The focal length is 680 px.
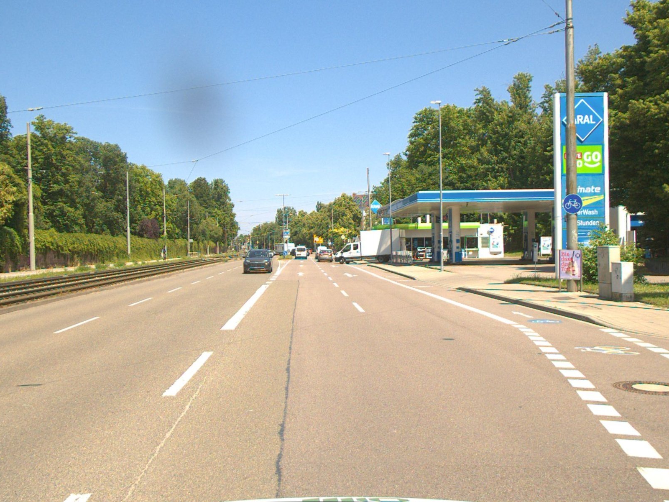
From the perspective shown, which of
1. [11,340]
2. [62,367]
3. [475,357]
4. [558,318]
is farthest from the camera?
[558,318]

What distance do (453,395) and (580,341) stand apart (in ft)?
17.7

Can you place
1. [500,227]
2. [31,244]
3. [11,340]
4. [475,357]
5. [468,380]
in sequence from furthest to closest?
[500,227], [31,244], [11,340], [475,357], [468,380]

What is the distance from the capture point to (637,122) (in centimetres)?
3665

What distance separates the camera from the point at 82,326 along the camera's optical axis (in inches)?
534

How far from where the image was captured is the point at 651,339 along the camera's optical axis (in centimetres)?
1199

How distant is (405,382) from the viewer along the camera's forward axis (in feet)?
25.4

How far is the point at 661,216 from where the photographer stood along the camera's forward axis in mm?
39563

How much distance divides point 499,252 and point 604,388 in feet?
241

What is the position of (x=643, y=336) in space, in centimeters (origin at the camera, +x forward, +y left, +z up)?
(1238, -560, -149)

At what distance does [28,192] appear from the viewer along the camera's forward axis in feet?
191

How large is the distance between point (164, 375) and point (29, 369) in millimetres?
2147

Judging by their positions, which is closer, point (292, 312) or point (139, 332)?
point (139, 332)

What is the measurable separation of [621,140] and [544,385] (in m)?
33.1

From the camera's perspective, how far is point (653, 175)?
1420 inches

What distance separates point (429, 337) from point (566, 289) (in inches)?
470

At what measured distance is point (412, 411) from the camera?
254 inches

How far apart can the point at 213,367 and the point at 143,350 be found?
212 cm

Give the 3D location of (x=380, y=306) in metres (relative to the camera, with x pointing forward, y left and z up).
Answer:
(18.01, -1.22, -1.42)

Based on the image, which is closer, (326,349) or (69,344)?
(326,349)

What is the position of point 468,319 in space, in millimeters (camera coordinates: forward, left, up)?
(14970, -2942, -1438)

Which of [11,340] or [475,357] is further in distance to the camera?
[11,340]

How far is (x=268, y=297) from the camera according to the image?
70.4 ft
